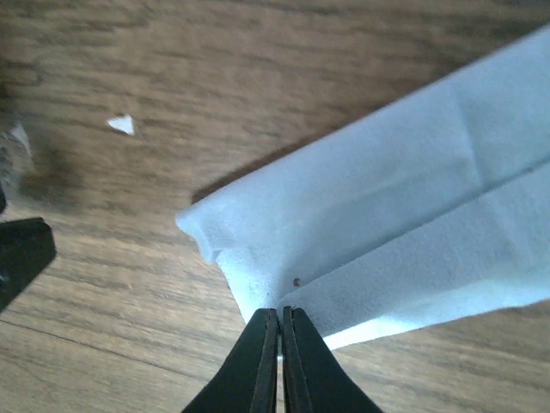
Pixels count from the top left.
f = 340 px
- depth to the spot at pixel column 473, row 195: 0.080m
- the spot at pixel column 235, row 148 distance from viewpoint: 0.089m
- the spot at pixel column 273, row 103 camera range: 0.083m
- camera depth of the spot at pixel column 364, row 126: 0.078m
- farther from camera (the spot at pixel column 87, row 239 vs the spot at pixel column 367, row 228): the spot at pixel column 87, row 239
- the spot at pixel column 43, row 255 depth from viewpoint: 0.096m
